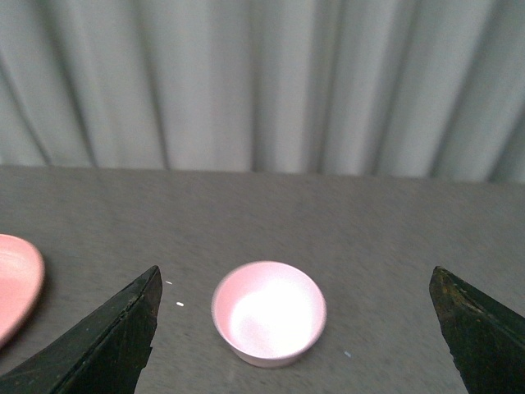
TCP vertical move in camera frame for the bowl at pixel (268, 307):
Down
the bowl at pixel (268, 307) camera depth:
0.409m
